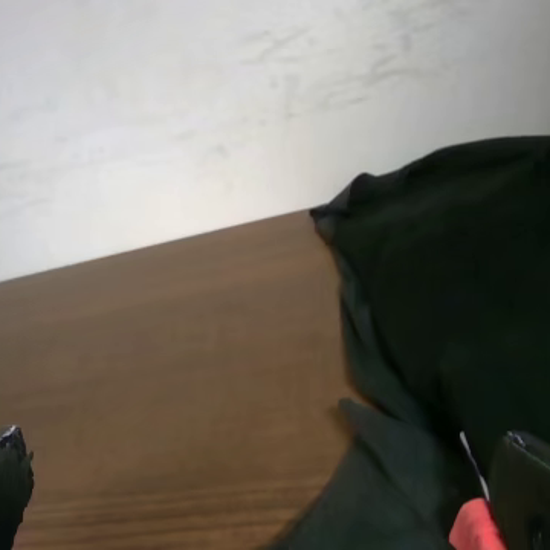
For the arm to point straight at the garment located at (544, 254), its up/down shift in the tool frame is 0.075 metres down.
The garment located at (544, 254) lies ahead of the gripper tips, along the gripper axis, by 0.286 metres.
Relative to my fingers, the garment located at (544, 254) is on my right.
